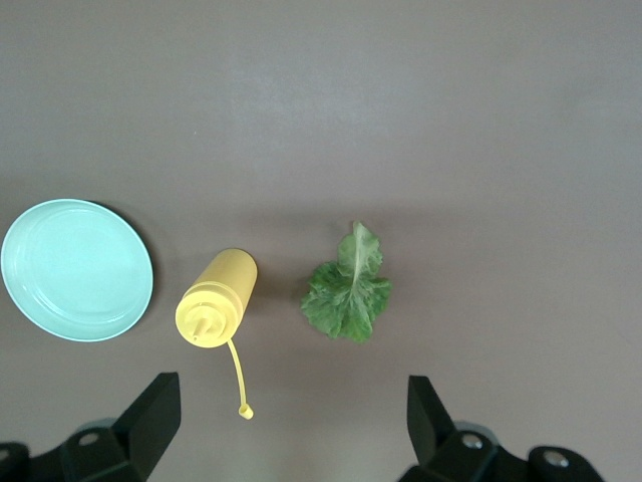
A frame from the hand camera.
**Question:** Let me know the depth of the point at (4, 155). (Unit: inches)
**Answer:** It's about 19.8in away.

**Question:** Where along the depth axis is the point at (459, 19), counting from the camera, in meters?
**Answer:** That's 0.471m.

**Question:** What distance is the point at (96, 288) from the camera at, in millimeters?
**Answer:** Somewhere near 540mm.

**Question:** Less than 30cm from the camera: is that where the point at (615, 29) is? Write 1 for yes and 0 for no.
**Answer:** 0

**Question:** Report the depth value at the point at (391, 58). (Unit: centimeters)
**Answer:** I'd say 48.1cm.

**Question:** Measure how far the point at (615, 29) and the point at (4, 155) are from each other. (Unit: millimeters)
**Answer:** About 792mm.

